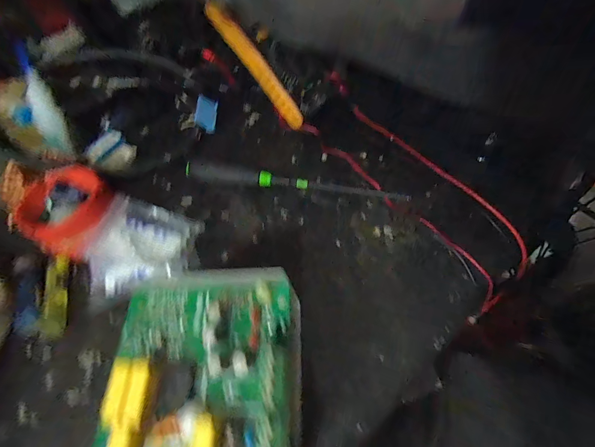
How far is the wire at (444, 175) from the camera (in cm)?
30.5
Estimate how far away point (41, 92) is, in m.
0.33
